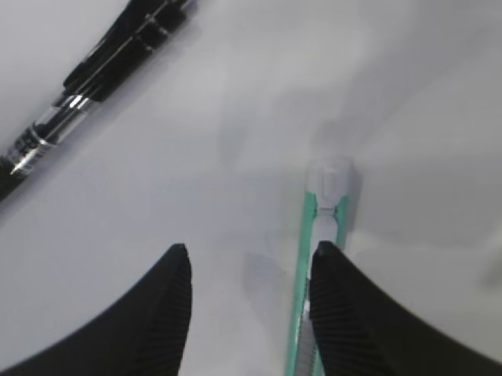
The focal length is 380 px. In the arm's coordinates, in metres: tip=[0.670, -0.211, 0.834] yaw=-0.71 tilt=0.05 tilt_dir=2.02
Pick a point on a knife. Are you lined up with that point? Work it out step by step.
Knife: pixel (323, 205)
Going straight down, the gripper lands at: (251, 206)
Error right in the image ≈ 0.026 m
Error up in the image ≈ 0.007 m
Image right, in the arm's axes = (cos(yaw), sin(yaw)) = (cos(-0.71), sin(-0.71)) = (0.758, -0.652)
Image up, in the arm's axes = (-sin(yaw), cos(yaw)) = (0.652, 0.758)
Move = error right · image right + error up · image up = 0.026 · (0.758, -0.652) + 0.007 · (0.652, 0.758) = (0.024, -0.012) m
Goal = tip + move = (0.670, -0.211) + (0.024, -0.012) = (0.694, -0.223) m
Distance to move = √(0.024² + (-0.012)²) = 0.027 m
Lined up (within 0.02 m)? 0.027 ≥ 0.02, so no
